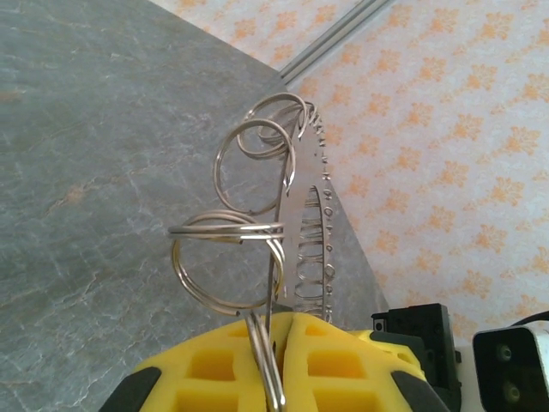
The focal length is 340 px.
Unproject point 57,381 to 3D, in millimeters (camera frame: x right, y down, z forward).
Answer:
(-142, 116, 223)

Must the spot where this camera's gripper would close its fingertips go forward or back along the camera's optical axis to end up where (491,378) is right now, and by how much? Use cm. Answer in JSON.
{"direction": "forward", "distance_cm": 8.5}

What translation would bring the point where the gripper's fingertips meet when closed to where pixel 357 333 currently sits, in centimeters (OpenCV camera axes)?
(5.0, 4.0, 10.5)

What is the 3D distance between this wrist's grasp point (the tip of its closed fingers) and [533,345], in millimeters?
148

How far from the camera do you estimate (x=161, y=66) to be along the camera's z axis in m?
0.47

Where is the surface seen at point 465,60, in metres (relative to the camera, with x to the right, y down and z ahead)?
(0.383, -0.287, 0.656)

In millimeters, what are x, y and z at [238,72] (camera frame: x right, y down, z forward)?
(-63, -260, 652)

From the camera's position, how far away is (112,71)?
39.3cm

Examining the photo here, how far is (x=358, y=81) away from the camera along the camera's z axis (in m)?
0.78

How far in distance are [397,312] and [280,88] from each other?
0.65 meters

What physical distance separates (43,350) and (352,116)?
28.81 inches

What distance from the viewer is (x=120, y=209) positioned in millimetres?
319

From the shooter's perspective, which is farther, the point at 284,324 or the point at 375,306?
the point at 375,306

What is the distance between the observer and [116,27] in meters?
0.43

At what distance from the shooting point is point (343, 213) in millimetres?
729

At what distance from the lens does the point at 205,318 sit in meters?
0.34

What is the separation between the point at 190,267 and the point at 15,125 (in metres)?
0.20

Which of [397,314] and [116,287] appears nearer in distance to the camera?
[397,314]

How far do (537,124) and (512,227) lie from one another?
0.620 feet

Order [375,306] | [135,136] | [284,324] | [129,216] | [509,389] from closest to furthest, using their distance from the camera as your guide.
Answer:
[284,324] < [509,389] < [129,216] < [135,136] < [375,306]

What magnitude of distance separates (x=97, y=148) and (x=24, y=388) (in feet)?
0.69

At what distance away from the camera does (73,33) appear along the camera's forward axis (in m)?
0.37

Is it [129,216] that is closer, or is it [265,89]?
[129,216]

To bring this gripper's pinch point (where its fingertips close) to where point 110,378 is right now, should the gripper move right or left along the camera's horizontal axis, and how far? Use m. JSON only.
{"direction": "left", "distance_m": 0.120}

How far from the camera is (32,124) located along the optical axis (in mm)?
290

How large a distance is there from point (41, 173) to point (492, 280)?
73.5 cm

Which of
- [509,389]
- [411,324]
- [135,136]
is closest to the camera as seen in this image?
[509,389]
